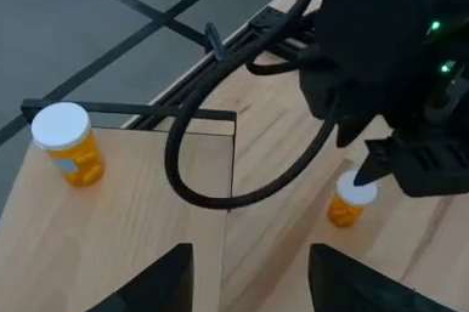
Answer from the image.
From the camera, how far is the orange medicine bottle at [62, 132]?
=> 30.4 centimeters
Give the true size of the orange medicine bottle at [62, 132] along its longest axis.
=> 7.2 centimeters
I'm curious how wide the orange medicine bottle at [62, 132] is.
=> 3.6 centimeters
